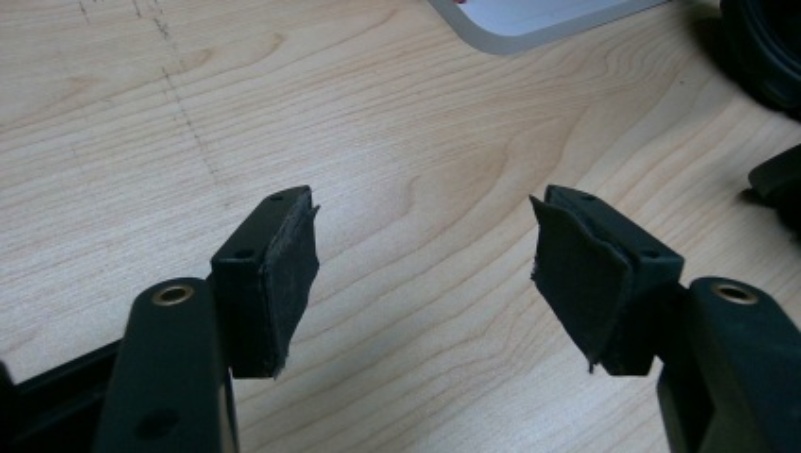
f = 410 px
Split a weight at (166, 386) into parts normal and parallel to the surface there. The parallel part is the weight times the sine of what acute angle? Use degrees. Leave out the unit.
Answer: 37
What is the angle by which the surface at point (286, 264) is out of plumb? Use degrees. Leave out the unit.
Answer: 12
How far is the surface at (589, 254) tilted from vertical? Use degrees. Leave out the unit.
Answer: 5
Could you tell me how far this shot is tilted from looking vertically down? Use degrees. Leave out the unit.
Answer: 29
